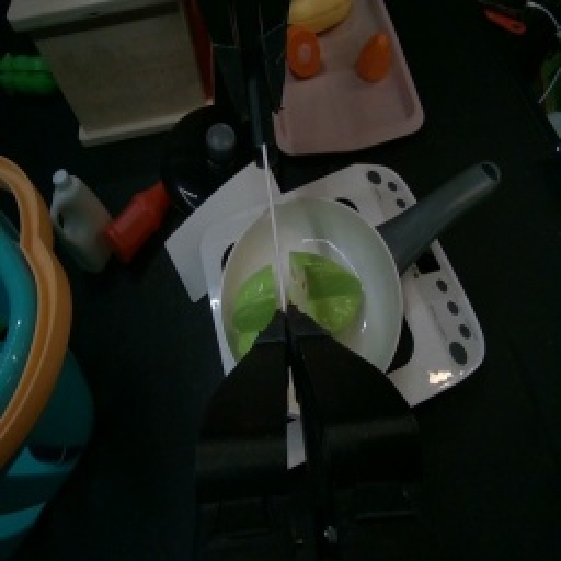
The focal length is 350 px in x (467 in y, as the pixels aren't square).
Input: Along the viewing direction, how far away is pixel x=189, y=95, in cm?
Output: ~36.0 centimeters
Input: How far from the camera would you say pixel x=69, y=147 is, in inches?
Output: ~14.8 inches
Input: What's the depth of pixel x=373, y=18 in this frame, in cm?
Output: ~39.8 centimeters
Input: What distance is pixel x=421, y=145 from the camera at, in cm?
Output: ~34.3 centimeters
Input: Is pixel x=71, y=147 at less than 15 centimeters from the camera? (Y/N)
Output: N
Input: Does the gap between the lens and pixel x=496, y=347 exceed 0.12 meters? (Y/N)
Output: Y
